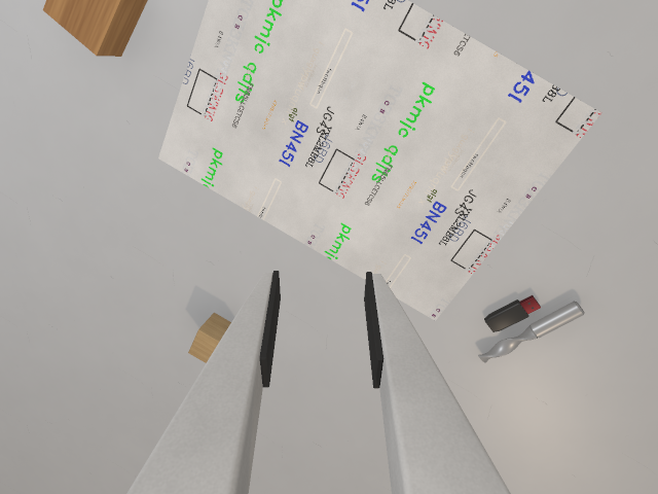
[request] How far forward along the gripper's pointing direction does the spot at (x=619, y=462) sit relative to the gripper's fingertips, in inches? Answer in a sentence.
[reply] Ignoring sideways offset, the spot at (x=619, y=462) is ahead of the fingertips along the gripper's axis by 3.5 in.
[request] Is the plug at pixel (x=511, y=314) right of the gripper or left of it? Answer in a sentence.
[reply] The side of the gripper that the plug at pixel (x=511, y=314) is on is the right.
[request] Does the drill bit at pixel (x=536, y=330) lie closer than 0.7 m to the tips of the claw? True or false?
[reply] true
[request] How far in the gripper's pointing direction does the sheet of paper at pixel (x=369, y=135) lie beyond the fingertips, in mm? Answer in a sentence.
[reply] The sheet of paper at pixel (x=369, y=135) lies ahead of the gripper tips, along the gripper axis, by 209 mm.
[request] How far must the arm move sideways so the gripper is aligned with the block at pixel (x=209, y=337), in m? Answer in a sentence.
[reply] The left-right offset of the block at pixel (x=209, y=337) with respect to the end effector is 0.114 m to the left.
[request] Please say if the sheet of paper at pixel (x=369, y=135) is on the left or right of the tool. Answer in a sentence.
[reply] Relative to the gripper, the sheet of paper at pixel (x=369, y=135) is on the right.
